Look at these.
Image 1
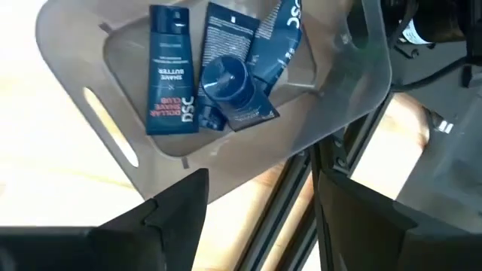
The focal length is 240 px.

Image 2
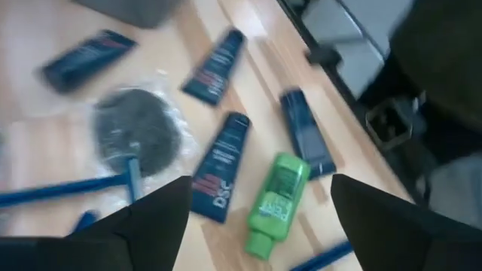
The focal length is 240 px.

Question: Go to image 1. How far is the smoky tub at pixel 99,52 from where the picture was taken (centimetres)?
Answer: About 19.0 centimetres

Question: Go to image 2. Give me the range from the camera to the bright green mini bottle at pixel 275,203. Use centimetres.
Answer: About 21.7 centimetres

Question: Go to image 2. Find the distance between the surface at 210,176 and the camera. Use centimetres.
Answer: About 22.9 centimetres

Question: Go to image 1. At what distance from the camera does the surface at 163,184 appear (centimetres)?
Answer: About 23.2 centimetres

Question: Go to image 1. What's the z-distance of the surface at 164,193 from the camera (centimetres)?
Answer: About 7.8 centimetres

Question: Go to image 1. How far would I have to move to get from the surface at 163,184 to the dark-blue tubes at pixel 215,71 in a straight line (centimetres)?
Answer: About 12.1 centimetres

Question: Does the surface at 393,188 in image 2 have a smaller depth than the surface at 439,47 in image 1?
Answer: No

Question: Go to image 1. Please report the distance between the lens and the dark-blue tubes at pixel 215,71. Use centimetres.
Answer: About 17.5 centimetres

